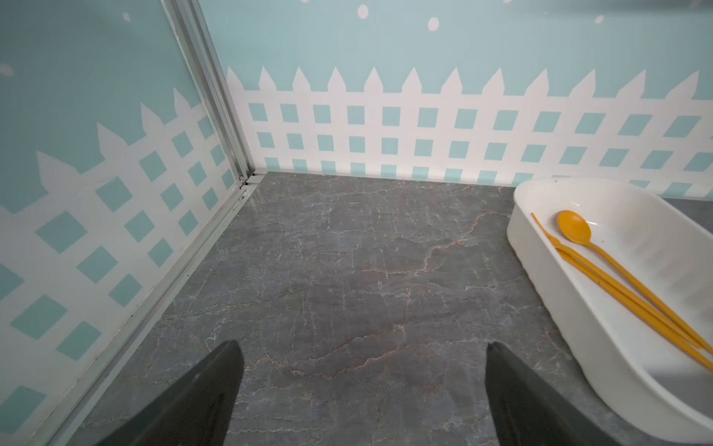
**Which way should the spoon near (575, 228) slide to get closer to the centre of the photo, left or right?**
Left

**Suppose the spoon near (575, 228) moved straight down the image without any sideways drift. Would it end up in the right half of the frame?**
Yes

